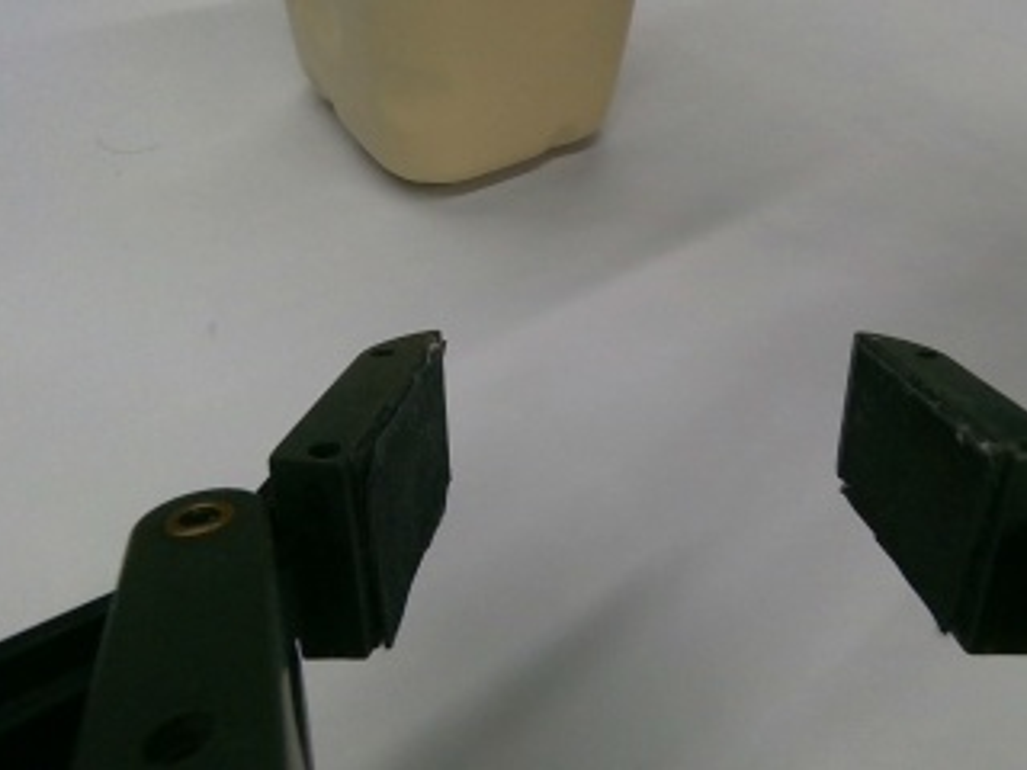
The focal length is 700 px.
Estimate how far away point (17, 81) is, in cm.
20.9
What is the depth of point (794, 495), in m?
0.17
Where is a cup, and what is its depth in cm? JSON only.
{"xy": [460, 81], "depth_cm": 17.6}
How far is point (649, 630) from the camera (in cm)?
14.4
